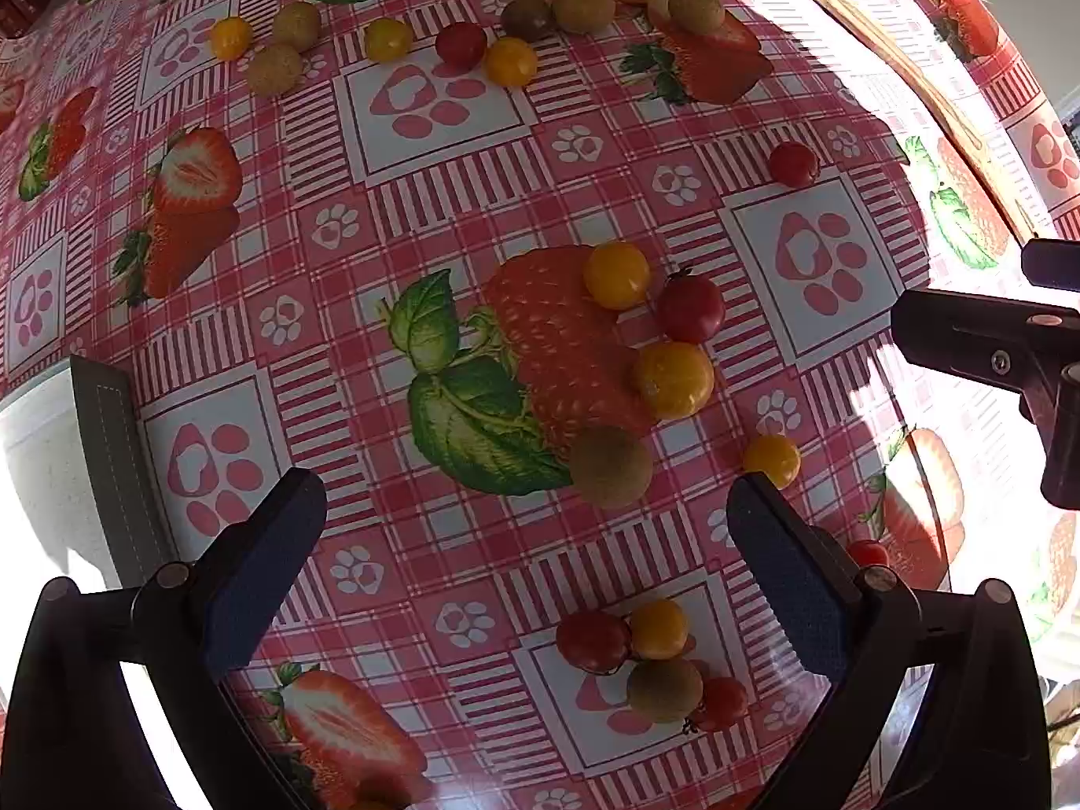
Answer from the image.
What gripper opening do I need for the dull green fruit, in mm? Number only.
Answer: 26
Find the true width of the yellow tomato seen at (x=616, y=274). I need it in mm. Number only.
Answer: 22
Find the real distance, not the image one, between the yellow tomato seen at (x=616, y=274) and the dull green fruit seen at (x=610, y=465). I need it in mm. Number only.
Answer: 58
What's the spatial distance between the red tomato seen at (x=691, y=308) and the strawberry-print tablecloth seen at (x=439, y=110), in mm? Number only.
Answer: 125
